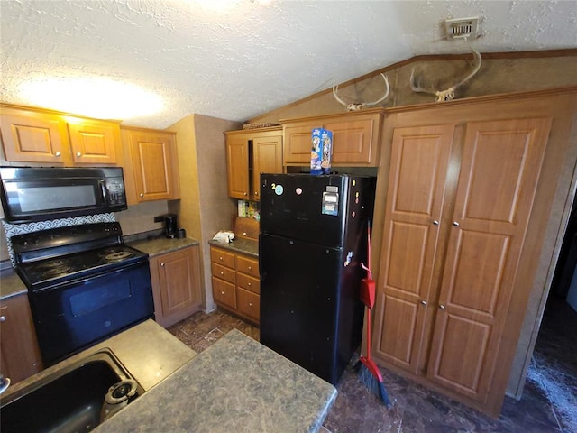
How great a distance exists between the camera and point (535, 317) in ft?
5.21

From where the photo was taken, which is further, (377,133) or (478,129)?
(377,133)

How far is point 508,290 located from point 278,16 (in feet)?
6.72

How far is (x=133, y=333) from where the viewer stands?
1100 millimetres

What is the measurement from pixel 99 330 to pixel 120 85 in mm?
1929

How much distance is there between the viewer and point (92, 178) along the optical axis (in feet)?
6.69

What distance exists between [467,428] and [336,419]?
85 centimetres

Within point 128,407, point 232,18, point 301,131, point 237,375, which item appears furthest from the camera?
point 301,131

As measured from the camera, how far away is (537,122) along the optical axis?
1271 millimetres

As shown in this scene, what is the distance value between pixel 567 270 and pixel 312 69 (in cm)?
396

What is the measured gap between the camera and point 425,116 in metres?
1.56

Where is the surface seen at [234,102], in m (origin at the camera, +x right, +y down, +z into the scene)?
(-0.51, -1.08, 2.28)

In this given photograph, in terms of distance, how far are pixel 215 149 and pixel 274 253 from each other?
1.43m

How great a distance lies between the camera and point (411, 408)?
1.71 meters

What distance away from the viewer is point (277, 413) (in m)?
0.68

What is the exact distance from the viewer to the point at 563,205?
1.42 m

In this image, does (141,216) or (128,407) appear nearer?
(128,407)

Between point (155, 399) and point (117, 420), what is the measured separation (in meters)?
0.09

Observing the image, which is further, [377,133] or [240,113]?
[240,113]

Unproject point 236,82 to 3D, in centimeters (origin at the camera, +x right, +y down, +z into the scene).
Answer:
(-41, -107, 192)

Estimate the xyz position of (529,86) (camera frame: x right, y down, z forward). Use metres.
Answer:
(1.51, -0.82, 1.51)

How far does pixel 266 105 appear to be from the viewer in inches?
96.6

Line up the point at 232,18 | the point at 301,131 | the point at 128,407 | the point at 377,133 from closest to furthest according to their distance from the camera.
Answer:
the point at 128,407
the point at 232,18
the point at 377,133
the point at 301,131
